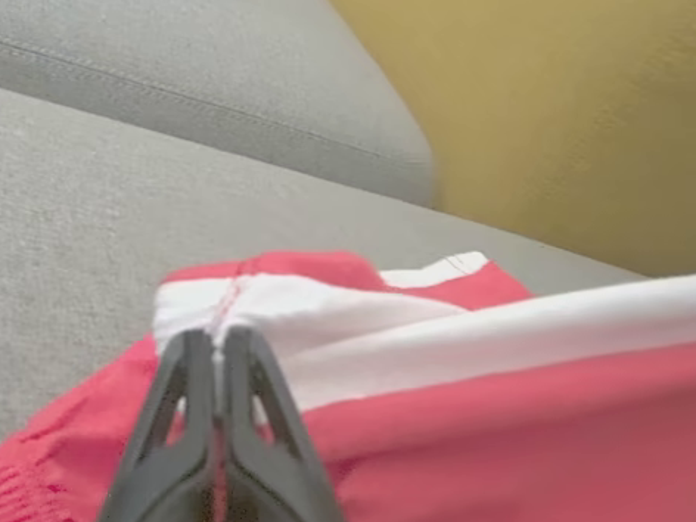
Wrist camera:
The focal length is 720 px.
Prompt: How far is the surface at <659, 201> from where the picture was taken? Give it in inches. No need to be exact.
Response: 29 inches

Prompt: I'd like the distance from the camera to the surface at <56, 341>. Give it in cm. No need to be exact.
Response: 23 centimetres

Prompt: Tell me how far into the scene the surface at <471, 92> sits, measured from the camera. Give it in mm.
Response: 772 millimetres

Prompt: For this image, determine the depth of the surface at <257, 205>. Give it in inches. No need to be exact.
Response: 15 inches

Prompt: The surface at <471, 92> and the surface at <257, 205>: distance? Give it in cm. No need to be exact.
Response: 45 centimetres

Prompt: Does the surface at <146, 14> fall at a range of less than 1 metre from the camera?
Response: yes

